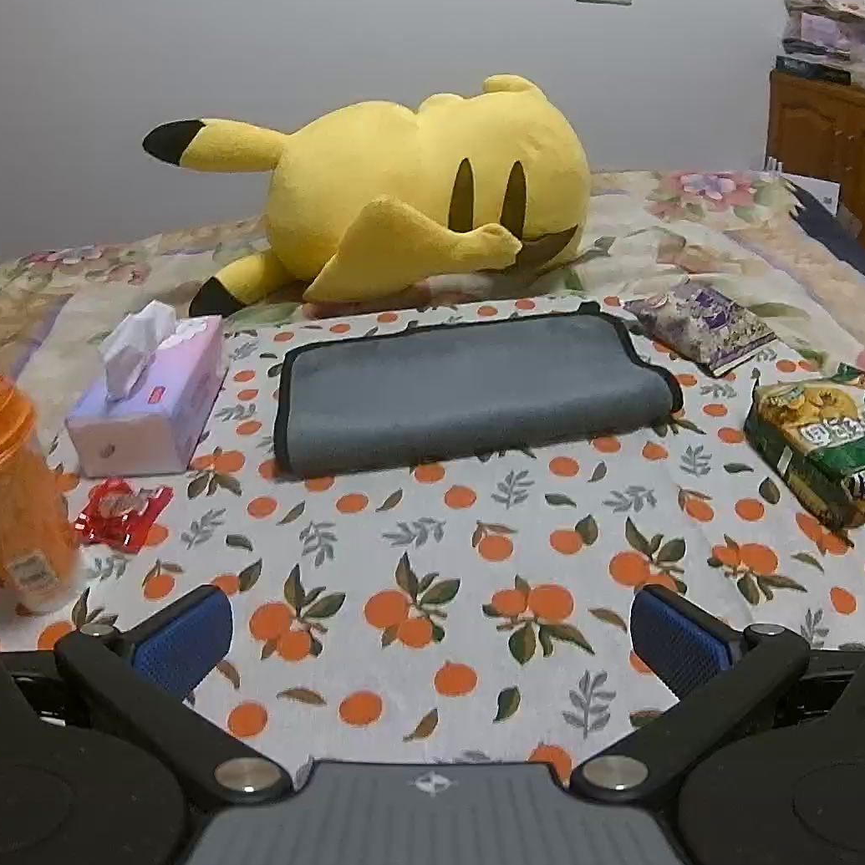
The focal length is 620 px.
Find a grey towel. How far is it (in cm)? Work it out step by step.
Pixel: (472, 391)
Edges: (275, 416), (650, 363)
Apparent size = √((650 − 275)² + (416 − 363)²) = 379 px
Physical size ≈ 30.5 cm
Depth = focal length × physical size ÷ apparent size = 620 × 30.5 ÷ 379 = 49.9 cm
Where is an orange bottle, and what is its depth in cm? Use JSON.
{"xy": [0, 487], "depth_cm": 27.2}
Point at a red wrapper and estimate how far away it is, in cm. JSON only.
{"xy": [125, 512], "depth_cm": 38.3}
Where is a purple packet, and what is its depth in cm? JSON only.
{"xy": [706, 324], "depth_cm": 52.7}
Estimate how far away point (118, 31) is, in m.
1.244
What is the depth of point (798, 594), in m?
0.309
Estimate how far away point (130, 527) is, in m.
0.382
